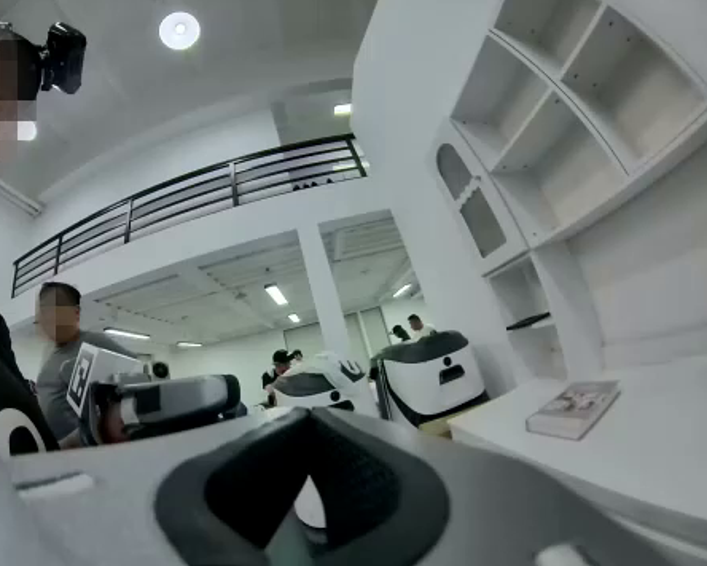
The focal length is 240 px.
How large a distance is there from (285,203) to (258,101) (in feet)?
7.794

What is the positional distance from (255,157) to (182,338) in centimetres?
416.4

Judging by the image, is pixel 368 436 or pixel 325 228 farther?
pixel 325 228

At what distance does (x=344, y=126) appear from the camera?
428.3 cm

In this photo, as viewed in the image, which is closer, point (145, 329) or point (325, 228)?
point (325, 228)

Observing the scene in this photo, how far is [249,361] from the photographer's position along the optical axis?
4803 millimetres

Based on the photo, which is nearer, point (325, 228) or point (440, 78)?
point (440, 78)

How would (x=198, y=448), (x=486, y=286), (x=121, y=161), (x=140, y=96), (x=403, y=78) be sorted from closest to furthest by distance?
(x=198, y=448) → (x=486, y=286) → (x=403, y=78) → (x=140, y=96) → (x=121, y=161)

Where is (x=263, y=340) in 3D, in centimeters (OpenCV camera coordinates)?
(-197.7, 128.8, 498.7)

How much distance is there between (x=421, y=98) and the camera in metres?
1.398

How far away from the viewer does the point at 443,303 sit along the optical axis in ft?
6.399

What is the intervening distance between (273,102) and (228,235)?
269.3 centimetres

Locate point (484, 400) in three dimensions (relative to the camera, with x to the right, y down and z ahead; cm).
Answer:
(81.9, 70.0, 132.5)

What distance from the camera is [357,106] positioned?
2.414m

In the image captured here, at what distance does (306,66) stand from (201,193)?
8.402ft

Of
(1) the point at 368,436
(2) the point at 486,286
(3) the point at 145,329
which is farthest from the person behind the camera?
(3) the point at 145,329

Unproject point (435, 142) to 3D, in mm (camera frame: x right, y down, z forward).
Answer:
(416, -675, 1079)

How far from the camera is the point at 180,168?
2820 millimetres

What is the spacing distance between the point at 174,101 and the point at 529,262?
4.584 m

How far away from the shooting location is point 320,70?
3.050m

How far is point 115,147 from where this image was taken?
2516 mm

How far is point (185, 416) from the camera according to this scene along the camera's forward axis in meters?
0.131

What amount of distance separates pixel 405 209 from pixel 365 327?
163.39 inches
